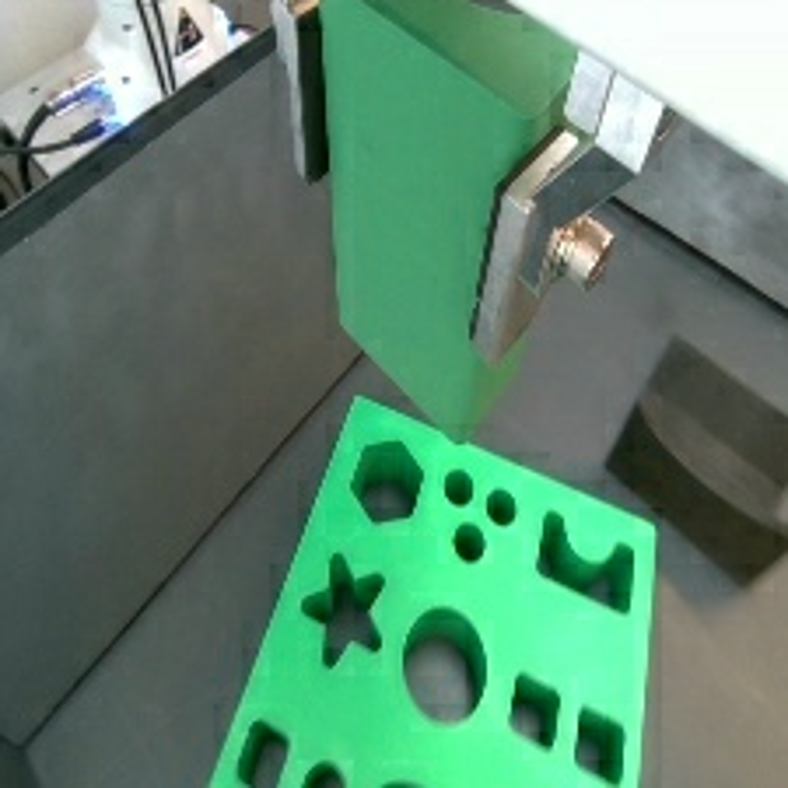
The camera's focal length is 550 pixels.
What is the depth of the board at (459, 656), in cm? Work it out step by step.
Real size ≈ 22.9 cm
Endpoints: (283, 591), (641, 725)
Size in pixels = √((641 - 283)² + (725 - 591)²) = 382 px
Distance from the camera = focal length × real size / size in pixels = 550 × 22.9 / 382 = 33.0 cm
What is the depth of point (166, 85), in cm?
63.3
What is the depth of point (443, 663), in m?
0.384
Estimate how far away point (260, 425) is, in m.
0.456
